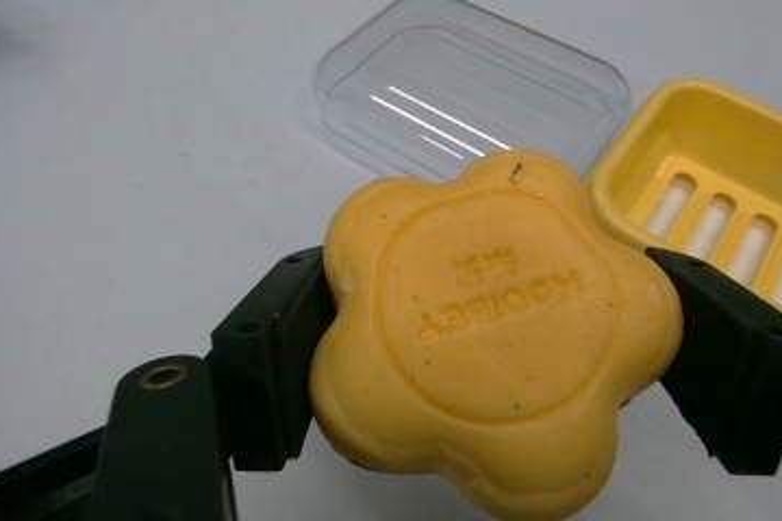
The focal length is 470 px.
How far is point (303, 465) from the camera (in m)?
0.149
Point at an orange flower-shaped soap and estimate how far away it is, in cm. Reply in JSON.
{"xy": [507, 328], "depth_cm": 6.4}
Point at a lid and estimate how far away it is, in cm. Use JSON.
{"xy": [448, 87], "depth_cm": 23.6}
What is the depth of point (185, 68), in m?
0.239
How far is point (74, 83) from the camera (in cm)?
23.2
